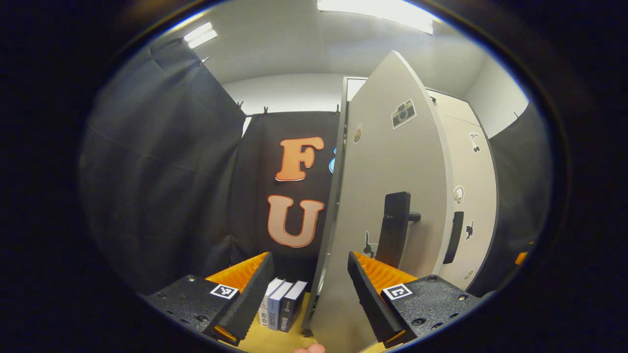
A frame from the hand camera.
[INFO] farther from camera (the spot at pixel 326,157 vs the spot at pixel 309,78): the spot at pixel 309,78
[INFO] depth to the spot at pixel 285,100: 1375 mm
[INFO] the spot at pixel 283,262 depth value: 804 mm
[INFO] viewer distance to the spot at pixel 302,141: 935 mm
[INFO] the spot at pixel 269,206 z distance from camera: 871 mm
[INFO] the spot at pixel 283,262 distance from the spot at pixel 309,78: 2043 mm
